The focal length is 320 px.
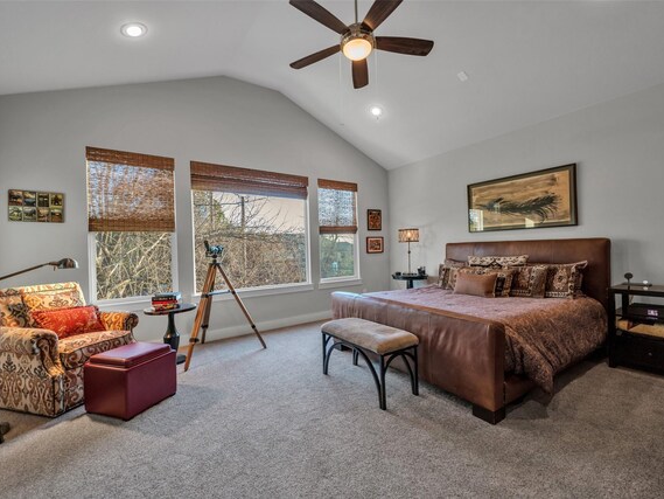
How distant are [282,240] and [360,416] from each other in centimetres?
317

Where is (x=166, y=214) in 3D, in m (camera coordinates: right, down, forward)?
(-2.01, -0.43, 3.91)

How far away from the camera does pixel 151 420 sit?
226 cm

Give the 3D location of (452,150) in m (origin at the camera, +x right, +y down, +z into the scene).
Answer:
(1.85, -1.53, 4.91)

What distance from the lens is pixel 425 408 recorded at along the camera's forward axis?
229cm

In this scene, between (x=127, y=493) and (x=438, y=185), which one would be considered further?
(x=438, y=185)

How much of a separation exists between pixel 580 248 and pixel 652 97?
62.7 inches

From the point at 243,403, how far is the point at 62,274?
2469mm

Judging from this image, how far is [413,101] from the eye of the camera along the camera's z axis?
4150 millimetres

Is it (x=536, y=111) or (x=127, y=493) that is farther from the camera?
(x=536, y=111)

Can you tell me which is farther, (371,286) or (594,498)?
(371,286)

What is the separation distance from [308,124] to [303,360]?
364 centimetres

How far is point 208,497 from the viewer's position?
1542 mm

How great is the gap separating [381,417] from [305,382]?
839mm

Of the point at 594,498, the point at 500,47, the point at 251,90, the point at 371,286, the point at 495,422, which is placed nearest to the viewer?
the point at 594,498

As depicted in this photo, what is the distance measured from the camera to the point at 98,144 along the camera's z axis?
3.52 meters

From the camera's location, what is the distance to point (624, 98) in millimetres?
3296

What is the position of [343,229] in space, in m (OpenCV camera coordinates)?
(0.20, -0.34, 5.46)

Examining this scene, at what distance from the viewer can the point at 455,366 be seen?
2273 mm

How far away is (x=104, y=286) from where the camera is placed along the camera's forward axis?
362 centimetres

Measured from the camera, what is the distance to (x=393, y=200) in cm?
593

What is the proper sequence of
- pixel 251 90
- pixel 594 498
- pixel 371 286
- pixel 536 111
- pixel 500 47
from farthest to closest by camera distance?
pixel 371 286
pixel 251 90
pixel 536 111
pixel 500 47
pixel 594 498

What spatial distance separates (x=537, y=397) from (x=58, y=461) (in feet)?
10.4
